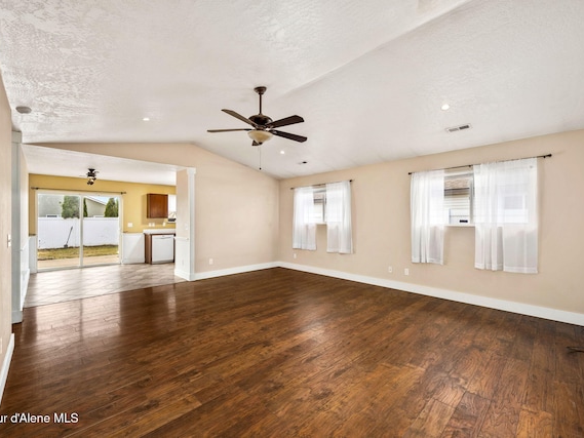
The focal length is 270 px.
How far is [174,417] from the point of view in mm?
1848

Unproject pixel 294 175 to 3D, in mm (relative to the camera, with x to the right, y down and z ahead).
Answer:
(70, -1135, 7111)

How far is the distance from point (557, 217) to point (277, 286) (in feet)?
14.7

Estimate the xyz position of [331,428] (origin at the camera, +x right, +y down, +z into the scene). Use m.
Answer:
(0.25, 1.34, 1.73)

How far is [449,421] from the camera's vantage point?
177cm

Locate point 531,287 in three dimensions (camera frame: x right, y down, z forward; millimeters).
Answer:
(3356, 962, 3676)

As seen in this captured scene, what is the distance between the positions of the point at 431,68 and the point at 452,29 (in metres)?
0.49

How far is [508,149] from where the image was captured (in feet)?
12.7

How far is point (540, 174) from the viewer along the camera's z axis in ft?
11.8

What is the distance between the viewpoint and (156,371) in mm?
2420

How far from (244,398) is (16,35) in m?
2.96

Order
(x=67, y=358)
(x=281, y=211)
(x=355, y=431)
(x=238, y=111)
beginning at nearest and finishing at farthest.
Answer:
(x=355, y=431)
(x=67, y=358)
(x=238, y=111)
(x=281, y=211)

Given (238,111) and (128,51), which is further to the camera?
(238,111)

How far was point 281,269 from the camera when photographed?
23.7 feet

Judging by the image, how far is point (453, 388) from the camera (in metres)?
2.12

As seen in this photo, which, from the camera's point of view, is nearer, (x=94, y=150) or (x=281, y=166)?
(x=94, y=150)

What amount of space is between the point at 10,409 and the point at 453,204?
18.2ft

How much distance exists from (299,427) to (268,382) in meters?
0.56

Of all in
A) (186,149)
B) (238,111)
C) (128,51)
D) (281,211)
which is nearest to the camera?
(128,51)

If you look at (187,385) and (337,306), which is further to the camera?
(337,306)

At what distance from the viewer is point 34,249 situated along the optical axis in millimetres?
6773

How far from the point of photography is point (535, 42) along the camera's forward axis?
216 centimetres

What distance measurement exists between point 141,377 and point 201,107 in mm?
3029
